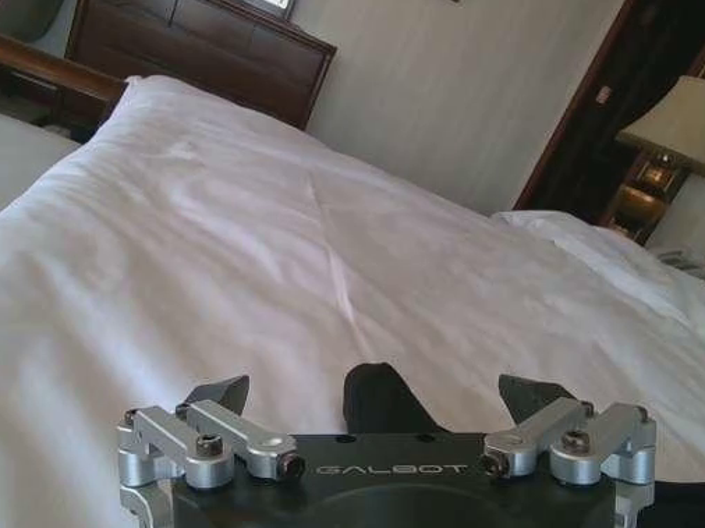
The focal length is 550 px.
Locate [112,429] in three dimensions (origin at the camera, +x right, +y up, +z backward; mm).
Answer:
(-116, -80, -262)

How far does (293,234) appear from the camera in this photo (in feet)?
1.959

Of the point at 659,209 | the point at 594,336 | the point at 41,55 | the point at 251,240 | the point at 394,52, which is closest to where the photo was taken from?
the point at 251,240

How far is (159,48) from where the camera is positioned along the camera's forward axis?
250.2 centimetres

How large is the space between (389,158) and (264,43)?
3.670 ft

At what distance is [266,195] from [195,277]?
0.275 meters

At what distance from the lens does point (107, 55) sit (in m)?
2.474

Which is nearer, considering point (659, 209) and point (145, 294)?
point (145, 294)

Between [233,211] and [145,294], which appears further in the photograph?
[233,211]

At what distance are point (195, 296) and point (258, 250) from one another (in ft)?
0.445

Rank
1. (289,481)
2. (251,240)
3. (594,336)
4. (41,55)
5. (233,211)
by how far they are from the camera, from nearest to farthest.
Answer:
(289,481)
(251,240)
(233,211)
(594,336)
(41,55)

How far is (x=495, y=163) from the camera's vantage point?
3.550 metres

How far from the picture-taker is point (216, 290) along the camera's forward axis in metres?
0.432

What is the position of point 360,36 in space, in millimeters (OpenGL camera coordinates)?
(43, 1288, -3099)

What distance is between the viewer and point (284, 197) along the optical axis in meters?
0.717

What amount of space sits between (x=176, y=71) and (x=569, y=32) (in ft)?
7.590

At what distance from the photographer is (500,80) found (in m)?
3.342

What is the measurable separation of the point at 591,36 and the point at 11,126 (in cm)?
329.6

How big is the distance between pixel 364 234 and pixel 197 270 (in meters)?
0.307

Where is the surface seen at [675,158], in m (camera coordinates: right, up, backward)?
(1.291, 0.424, -2.199)

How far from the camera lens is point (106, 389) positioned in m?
0.285

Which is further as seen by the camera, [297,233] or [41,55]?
[41,55]

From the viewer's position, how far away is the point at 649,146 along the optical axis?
2.222m
